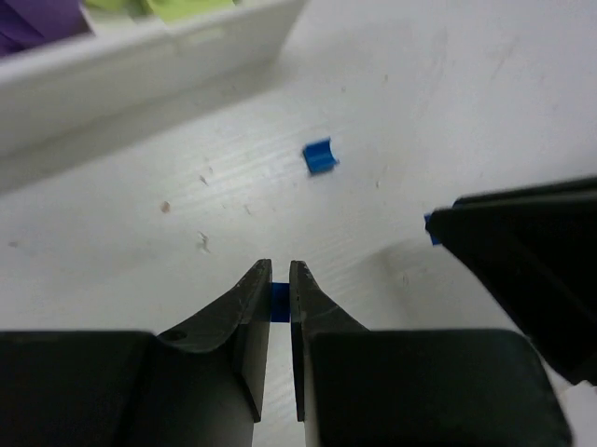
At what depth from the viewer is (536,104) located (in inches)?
10.76

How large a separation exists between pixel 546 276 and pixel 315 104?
0.154 m

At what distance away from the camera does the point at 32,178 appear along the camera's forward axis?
176mm

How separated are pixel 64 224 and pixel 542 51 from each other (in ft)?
1.153

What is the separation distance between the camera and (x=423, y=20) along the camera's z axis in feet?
0.840

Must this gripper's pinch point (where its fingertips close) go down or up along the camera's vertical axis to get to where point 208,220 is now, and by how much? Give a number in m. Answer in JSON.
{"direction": "up", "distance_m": 0.021}

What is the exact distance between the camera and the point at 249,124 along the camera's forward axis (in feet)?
0.690

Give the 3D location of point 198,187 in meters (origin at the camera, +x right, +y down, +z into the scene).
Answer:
(-0.056, -0.022, 0.197)

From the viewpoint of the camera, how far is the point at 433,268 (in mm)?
229

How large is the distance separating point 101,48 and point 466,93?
9.04 inches

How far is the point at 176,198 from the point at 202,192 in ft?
0.046

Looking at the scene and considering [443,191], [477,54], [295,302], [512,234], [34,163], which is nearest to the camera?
[295,302]

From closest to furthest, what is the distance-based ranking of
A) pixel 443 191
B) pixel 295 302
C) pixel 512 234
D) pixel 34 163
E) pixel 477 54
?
pixel 295 302, pixel 512 234, pixel 34 163, pixel 443 191, pixel 477 54

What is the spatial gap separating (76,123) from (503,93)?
0.278m

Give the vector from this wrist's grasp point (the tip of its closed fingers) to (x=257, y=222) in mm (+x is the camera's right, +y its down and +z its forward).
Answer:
(-18, -20, 54)

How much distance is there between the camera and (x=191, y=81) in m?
0.195

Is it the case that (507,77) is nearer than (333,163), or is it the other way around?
(333,163)

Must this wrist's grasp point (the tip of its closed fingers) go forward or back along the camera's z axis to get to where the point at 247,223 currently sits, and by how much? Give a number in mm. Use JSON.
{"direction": "forward", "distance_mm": 52}

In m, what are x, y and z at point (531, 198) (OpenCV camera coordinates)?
(0.084, -0.011, 0.131)

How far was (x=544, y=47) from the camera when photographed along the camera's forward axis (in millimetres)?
285

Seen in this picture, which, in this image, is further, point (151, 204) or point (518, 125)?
point (518, 125)

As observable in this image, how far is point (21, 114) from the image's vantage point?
148 millimetres

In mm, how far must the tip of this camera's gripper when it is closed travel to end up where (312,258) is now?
60

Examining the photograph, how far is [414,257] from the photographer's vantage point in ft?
0.742

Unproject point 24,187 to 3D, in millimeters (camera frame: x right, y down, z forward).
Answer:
(-134, -20, 175)

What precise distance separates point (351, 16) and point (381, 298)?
0.185 m

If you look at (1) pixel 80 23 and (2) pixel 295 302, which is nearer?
(2) pixel 295 302
